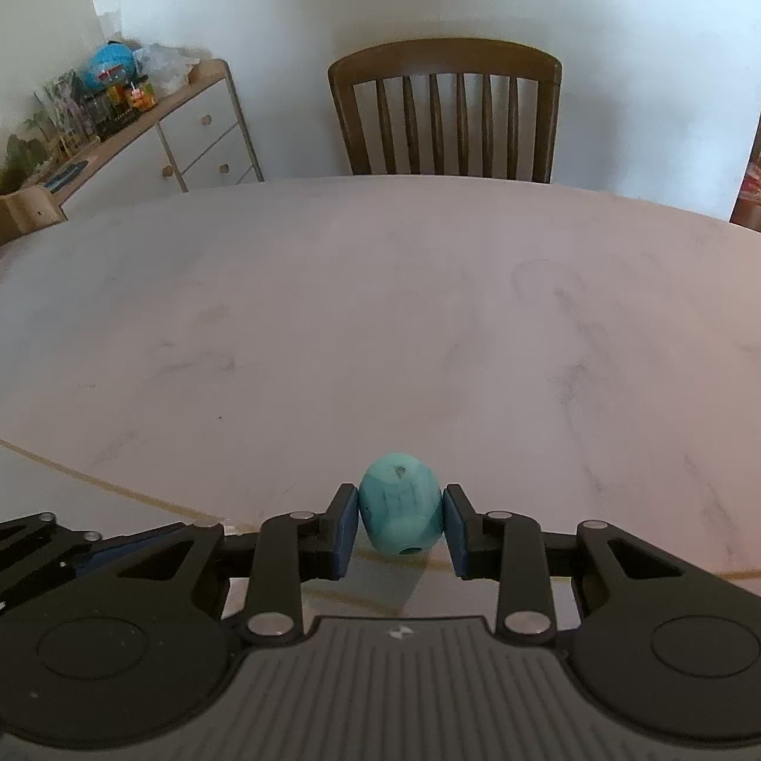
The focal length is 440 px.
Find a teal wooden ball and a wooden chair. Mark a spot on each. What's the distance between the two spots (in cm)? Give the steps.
Teal wooden ball: pixel (400, 504), depth ~ 13.3 cm
Wooden chair: pixel (445, 58), depth ~ 65.9 cm
Difference in the image plane ~ 67.6 cm
Depth difference = 65.9 - 13.3 = 52.6 cm
Straight-line distance = sqrt(difference in the image plane**2 + depth difference**2) = sqrt(67.6**2 + 52.6**2) = 85.7 cm
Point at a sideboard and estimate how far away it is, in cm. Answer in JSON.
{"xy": [182, 135], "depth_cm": 70.7}
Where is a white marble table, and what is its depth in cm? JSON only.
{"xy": [404, 322], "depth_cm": 24.4}
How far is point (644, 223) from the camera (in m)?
0.279
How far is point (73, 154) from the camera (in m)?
0.606
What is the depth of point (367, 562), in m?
0.171
